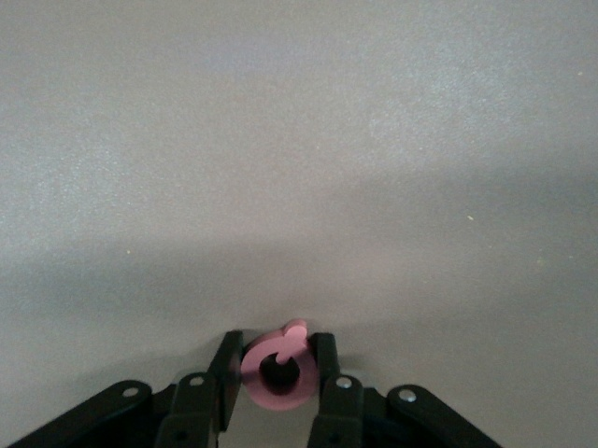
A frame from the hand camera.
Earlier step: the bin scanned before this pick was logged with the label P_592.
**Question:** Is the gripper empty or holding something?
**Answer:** Holding something

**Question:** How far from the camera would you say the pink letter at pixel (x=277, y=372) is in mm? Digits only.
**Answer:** 156

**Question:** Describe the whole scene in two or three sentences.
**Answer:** A black two-fingered gripper reaches in from the bottom edge and holds a small pink, ring-like piece between its fingertips. Behind it is a plain greyish surface with soft shadows and a few tiny pale specks.

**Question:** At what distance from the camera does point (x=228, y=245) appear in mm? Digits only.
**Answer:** 152

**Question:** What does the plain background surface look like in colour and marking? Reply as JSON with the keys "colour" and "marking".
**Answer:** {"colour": "grey", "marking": "a few tiny pale specks"}

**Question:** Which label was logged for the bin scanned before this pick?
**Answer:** The bin was logged with the label P_592.

